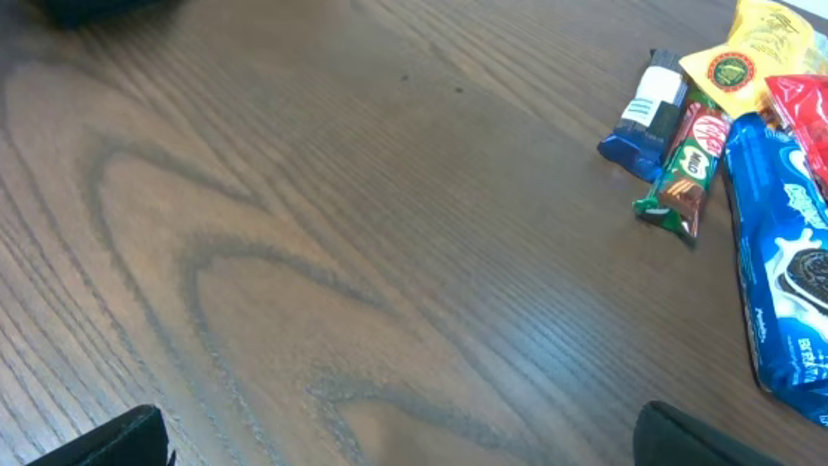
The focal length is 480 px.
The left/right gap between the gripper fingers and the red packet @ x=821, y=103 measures 260 mm to the right.
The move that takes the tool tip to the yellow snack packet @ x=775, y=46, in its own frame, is 265 mm to the right, 72 mm up and 297 mm forward.
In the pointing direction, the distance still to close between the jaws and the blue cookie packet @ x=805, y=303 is 112 mm.
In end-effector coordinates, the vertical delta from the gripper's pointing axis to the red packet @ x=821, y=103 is 40 mm up.
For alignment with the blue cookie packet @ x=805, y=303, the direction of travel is right.
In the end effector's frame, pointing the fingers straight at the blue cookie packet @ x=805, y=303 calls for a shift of 179 mm to the right and 30 mm down.
